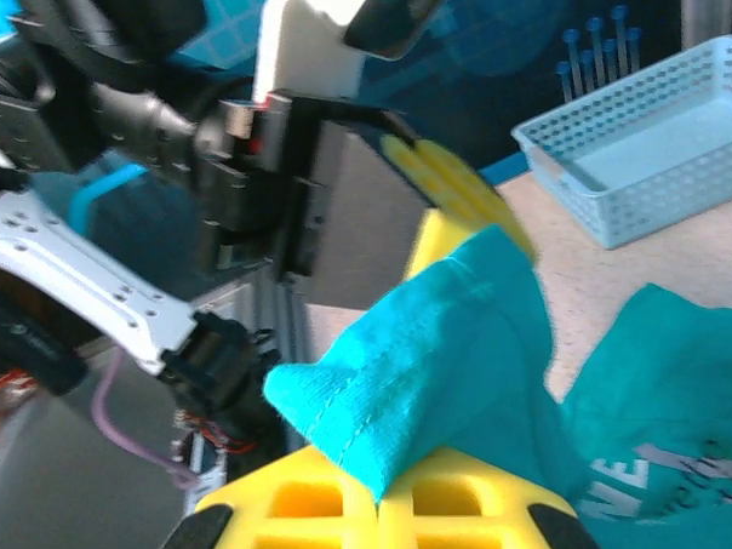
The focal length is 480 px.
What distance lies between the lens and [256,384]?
0.489 meters

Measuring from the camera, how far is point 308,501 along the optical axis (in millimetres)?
73

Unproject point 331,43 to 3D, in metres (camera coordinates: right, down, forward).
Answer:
(-0.012, -0.078, 0.159)

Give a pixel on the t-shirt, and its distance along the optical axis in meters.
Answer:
(441,346), 0.081 meters

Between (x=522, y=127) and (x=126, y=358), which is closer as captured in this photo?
(x=522, y=127)

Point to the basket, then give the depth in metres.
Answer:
[644,163], 0.601 metres

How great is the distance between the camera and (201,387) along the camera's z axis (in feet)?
1.408

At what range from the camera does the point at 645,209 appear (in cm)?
48.6

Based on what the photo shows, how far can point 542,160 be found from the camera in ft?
1.841

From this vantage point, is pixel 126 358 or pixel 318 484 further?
pixel 126 358

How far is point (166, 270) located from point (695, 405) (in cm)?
71.1

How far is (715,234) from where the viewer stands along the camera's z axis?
1.565 feet

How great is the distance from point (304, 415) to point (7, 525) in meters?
0.722

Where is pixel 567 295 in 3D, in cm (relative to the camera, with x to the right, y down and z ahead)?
(21.3, 2.2, 49.6)

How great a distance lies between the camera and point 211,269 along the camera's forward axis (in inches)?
6.45

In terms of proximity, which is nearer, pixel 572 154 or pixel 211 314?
pixel 211 314

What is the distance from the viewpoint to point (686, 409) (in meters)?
0.355

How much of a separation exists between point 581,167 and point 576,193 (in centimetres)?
16.4

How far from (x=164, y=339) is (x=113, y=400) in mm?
341
